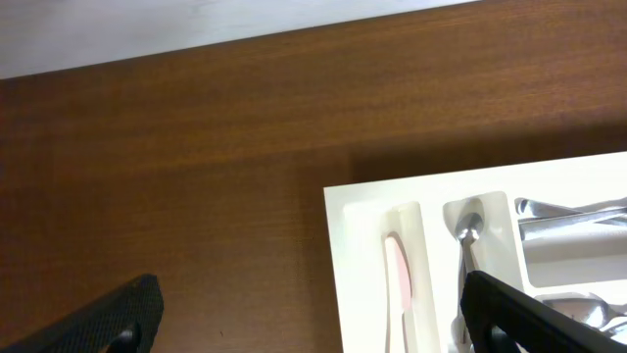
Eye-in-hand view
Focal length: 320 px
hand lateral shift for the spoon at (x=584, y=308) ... right 27 cm
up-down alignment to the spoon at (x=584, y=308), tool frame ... down 19 cm
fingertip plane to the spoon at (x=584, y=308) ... 16 cm
